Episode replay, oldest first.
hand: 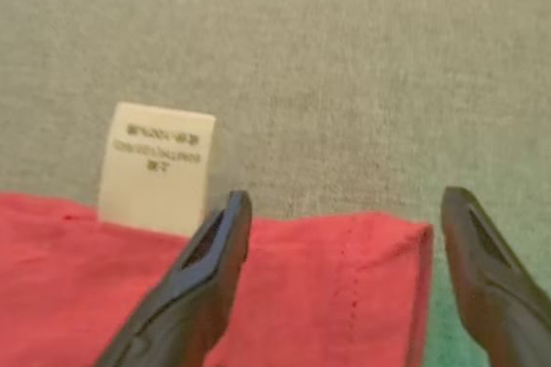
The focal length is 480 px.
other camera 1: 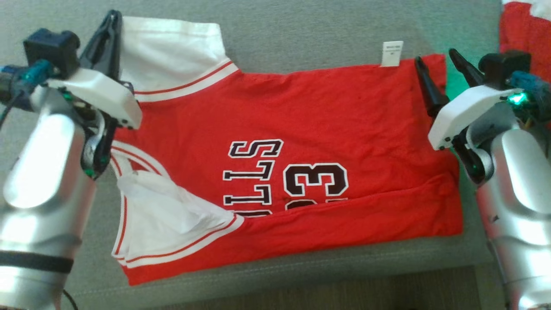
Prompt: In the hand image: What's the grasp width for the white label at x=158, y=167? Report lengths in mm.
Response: 32 mm

